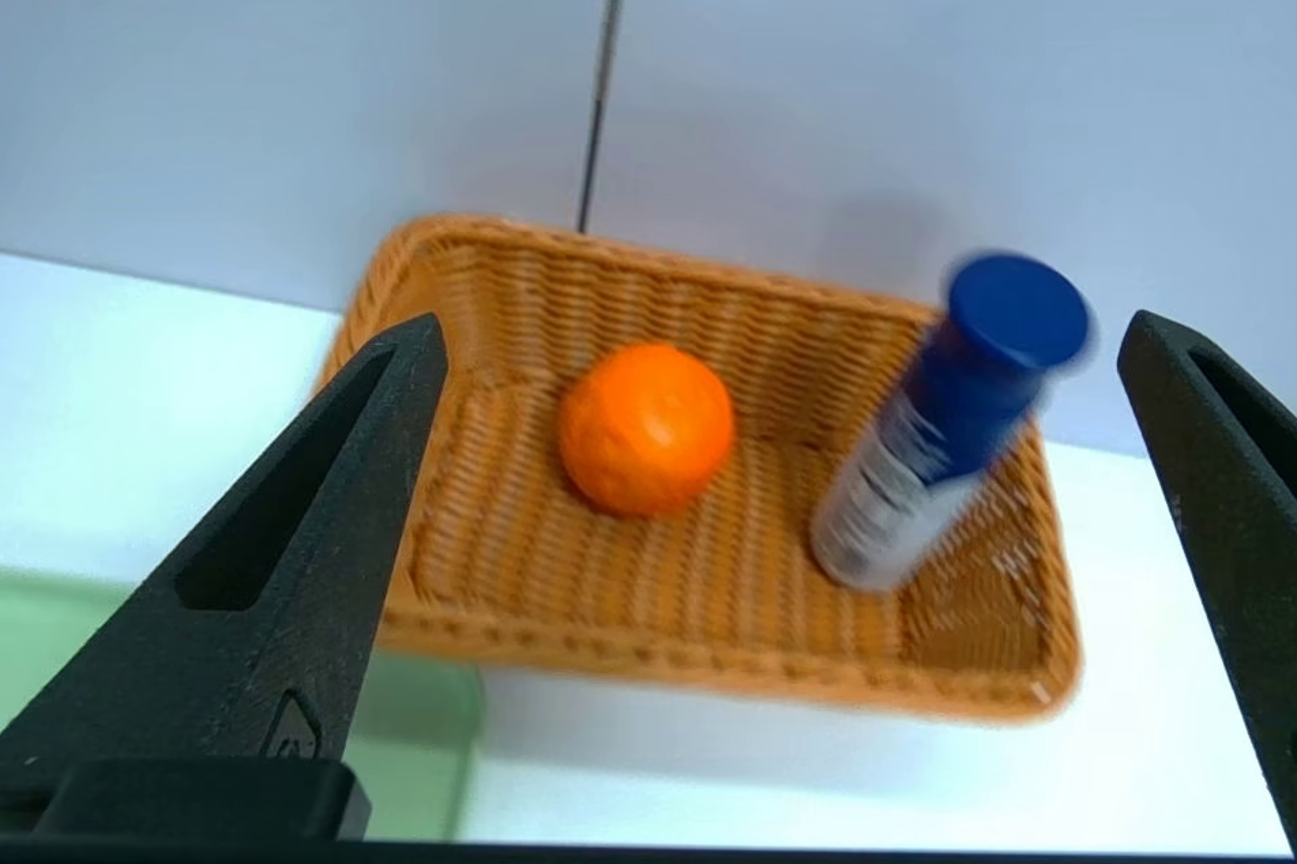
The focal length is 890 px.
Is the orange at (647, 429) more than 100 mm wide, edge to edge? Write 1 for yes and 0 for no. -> 0
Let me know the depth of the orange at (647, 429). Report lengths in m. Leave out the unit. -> 0.358
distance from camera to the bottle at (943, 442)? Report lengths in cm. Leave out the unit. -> 30.8
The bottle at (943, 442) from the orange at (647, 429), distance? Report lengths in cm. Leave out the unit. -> 11.7
